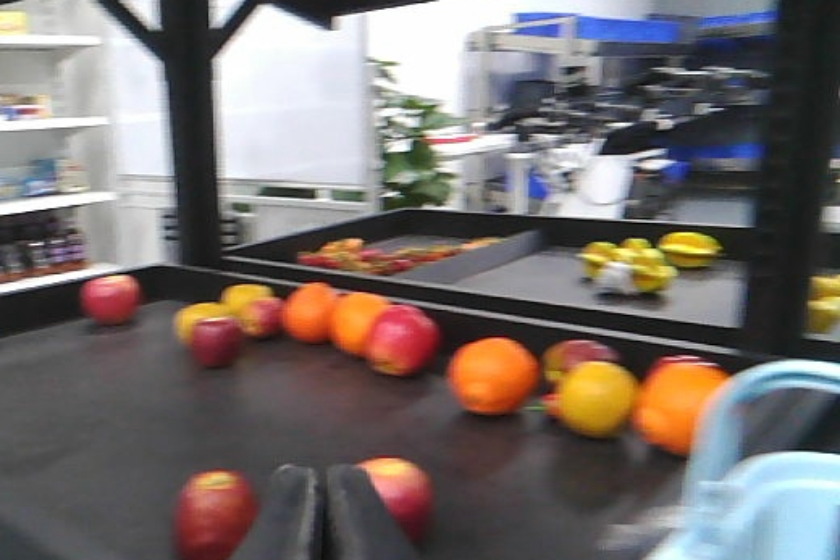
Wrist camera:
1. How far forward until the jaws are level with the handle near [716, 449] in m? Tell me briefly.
0.211 meters or so.
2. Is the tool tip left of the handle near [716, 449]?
yes
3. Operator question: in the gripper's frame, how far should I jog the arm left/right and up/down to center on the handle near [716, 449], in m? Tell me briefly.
Move 0.180 meters to the right and 0.108 meters down.
